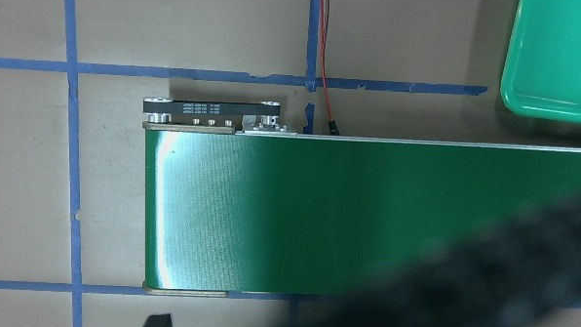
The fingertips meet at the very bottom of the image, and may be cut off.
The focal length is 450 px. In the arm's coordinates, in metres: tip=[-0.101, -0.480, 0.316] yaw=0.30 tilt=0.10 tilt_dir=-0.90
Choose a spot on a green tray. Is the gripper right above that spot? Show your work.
Green tray: at (540, 85)
Where the gripper would land: (275, 170)
Gap right in the picture ~ 0.282 m
Gap up in the picture ~ 0.070 m
Picture right, in the arm's axes = (cos(yaw), sin(yaw)) = (cos(0.30), sin(0.30)) = (0.955, 0.296)
Picture up, in the arm's axes = (-sin(yaw), cos(yaw)) = (-0.296, 0.955)
Move = gap right * picture right + gap up * picture up = 0.282 * (0.955, 0.296) + 0.070 * (-0.296, 0.955) = (0.249, 0.150) m
Goal = tip + move = (-0.101, -0.480) + (0.249, 0.150) = (0.148, -0.330) m
Distance to move = sqrt(0.249**2 + 0.150**2) = 0.291 m
Lined up (within 0.02 m)? 0.291 >= 0.02, so no
